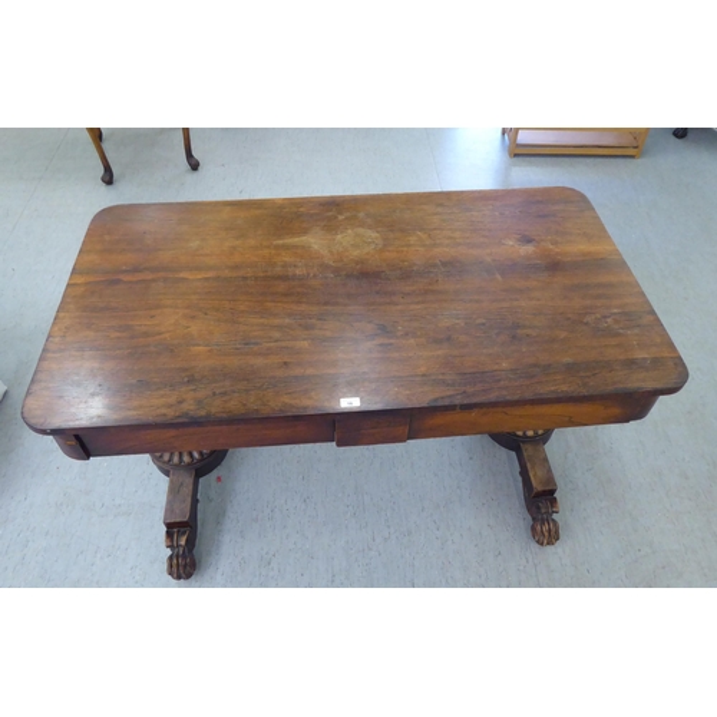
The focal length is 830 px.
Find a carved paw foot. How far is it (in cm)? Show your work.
Pixel: (179, 554)
Opposite edges: (178, 528), (182, 580)
Apparent size = √((182 - 178)² + (580 - 528)²) = 52 px
Real size ≈ 11.6 cm
Depth = focal length · real size / apparent size = 830 · 11.6 / 52 = 185.2 cm
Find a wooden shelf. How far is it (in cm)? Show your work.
Pixel: (575, 141)
Opposite edges: (509, 141), (644, 141)
Apparent size = 644 - 509 = 135 px
Real size ≈ 49.3 cm
Depth = focal length · real size / apparent size = 830 · 49.3 / 135 = 303.1 cm
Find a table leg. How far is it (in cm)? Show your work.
Pixel: (184, 504)
Opposite edges: (177, 580), (188, 450)
Apparent size = √((188 - 177)² + (580 - 450)²) = 130 px
Real size ≈ 29.7 cm
Depth = focal length · real size / apparent size = 830 · 29.7 / 130 = 189.6 cm
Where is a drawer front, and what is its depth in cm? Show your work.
Pixel: (526, 418)
Opposite edges: (412, 426), (656, 400)
Apparent size = √((656 - 412)² + (426 - 400)²) = 245 px
Real size ≈ 48.1 cm
Depth = focal length · real size / apparent size = 830 · 48.1 / 245 = 163.0 cm
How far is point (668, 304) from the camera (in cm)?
246.7
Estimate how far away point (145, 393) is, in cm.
156.6
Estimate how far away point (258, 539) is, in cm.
195.1
